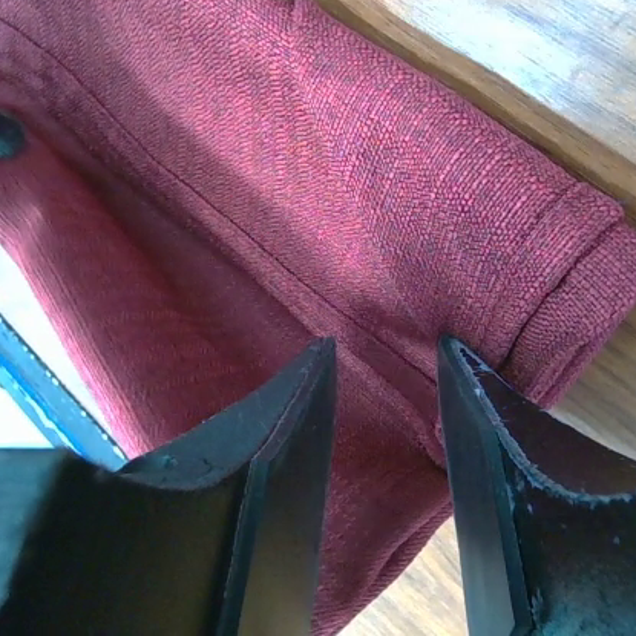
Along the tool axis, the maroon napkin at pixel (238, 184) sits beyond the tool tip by 0.042 m.
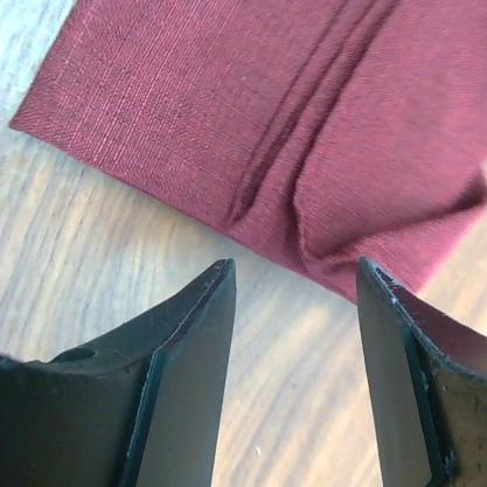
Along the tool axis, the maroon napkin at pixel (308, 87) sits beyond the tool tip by 0.071 m.
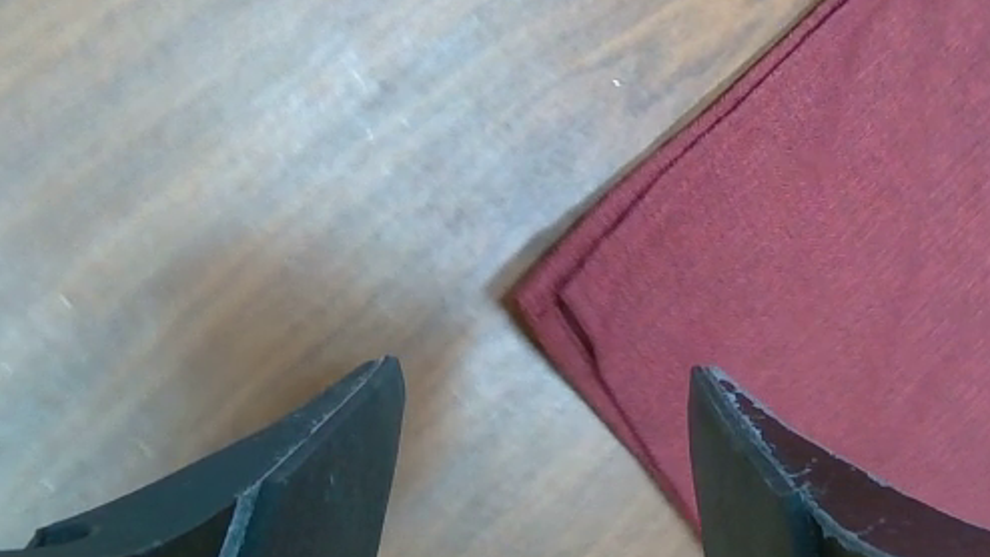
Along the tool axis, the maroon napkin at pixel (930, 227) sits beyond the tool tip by 0.107 m.
